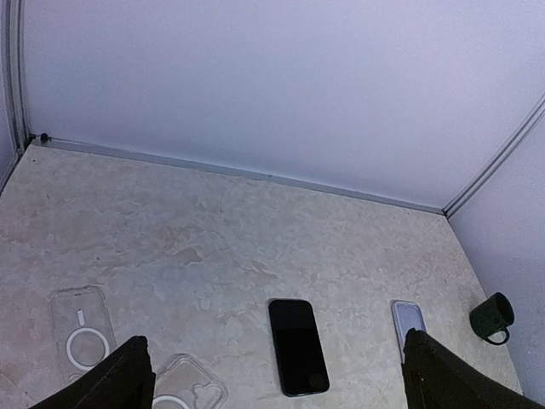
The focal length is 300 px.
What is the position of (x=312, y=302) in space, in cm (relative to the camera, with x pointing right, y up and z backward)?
(6.3, -15.6, -46.6)

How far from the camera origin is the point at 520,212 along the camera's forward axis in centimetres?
66.5

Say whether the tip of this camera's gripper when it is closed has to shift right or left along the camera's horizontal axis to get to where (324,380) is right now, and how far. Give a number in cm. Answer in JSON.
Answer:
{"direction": "right", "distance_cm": 7.0}

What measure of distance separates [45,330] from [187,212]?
0.953 feet

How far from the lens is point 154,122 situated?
1.677 ft

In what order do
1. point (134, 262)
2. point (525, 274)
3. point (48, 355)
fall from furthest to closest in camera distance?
point (525, 274) → point (134, 262) → point (48, 355)

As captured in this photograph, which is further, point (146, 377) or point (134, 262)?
point (134, 262)

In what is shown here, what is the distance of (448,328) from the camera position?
1.761 feet

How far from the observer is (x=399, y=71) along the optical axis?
0.506 meters

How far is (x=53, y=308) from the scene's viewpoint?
0.961 ft

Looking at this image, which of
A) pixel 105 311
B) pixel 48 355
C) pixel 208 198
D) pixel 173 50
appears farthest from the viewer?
pixel 208 198

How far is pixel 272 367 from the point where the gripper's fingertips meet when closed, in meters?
0.319

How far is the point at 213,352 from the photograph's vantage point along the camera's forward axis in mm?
351

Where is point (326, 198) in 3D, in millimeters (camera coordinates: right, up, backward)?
(118, 15, -662)

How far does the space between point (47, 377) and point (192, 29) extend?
1.684 feet

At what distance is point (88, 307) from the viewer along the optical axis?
12.51 inches

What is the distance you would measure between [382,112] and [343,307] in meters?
0.393

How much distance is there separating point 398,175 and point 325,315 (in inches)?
17.60

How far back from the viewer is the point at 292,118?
56.0 centimetres

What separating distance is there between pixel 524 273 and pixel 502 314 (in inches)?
7.51

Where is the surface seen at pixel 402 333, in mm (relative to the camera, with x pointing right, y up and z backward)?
(232, -231, -474)

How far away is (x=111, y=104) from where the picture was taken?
46.2 centimetres

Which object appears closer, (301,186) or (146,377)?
(146,377)

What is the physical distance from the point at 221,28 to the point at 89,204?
34.2 cm

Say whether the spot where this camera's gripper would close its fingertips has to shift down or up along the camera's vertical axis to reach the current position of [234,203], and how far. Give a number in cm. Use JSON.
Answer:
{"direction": "up", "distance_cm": 5.4}

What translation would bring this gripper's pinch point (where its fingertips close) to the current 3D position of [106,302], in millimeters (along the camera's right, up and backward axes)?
(-216, -76, -240)
